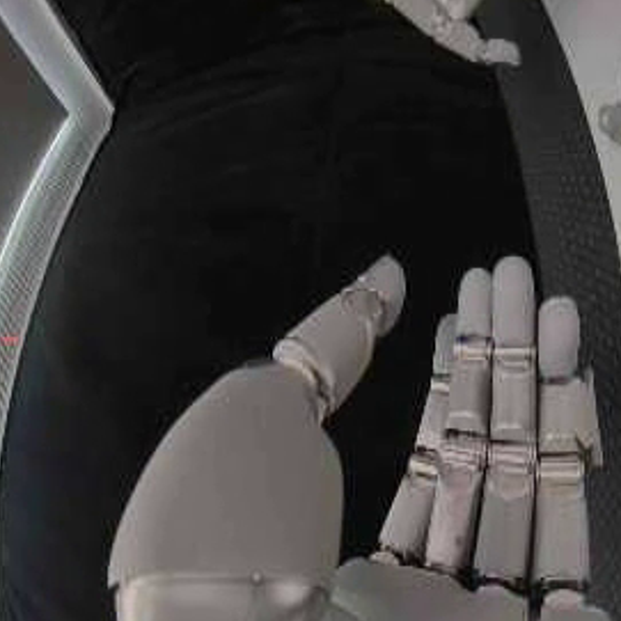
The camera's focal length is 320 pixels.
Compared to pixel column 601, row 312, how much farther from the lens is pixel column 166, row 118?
1.151 m
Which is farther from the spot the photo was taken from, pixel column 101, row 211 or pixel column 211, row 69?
pixel column 211, row 69
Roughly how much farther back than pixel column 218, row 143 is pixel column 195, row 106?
0.175 m
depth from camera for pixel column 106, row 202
1.173 m
